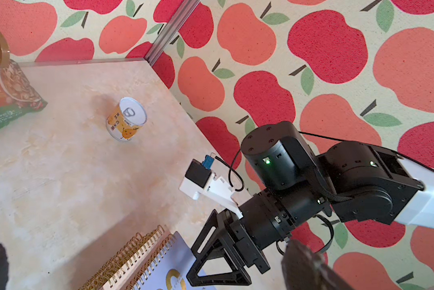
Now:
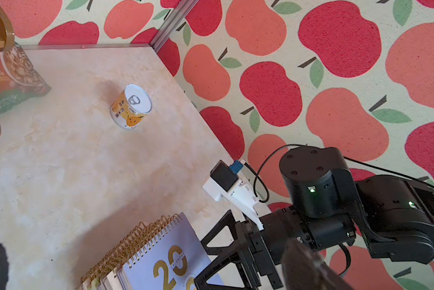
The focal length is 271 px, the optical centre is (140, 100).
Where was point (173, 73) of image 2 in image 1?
[169, 85]
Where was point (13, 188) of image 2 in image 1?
[10, 201]
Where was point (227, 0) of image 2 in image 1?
[218, 13]
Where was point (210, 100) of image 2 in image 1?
[206, 111]
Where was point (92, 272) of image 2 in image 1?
[89, 284]
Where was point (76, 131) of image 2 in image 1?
[72, 145]
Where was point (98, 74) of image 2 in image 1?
[94, 88]
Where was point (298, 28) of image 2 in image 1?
[287, 37]
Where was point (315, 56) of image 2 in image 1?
[305, 64]
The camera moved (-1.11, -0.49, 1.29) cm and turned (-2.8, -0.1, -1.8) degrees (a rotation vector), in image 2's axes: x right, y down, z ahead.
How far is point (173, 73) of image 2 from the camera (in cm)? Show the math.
Match in image 1: (169, 85)
Lens distortion: small
Without the rotation = (169, 85) rotated by (2.8, 0.1, 1.8) degrees = (170, 73)
Shift in x = 170 − 173 = -3 px, too small to triangulate
Estimated depth ≈ 96.9 cm
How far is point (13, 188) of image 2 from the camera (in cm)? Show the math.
Match in image 1: (10, 201)
Lens distortion: small, but non-square pixels can throw off triangulation
Estimated depth ≈ 39.0 cm
